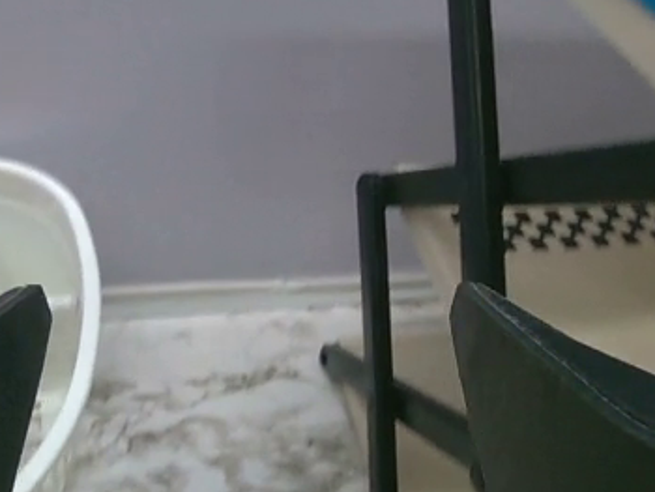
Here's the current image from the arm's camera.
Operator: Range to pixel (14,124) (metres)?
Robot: Approximately 0.538 metres
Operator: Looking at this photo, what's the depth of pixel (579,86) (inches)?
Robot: Approximately 25.1 inches
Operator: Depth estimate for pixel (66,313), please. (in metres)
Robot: Approximately 0.532 metres
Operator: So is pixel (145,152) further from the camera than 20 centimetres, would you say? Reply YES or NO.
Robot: YES
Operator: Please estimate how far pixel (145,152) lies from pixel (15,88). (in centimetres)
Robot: Approximately 11.2 centimetres
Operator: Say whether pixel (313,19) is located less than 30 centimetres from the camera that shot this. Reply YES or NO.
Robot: NO
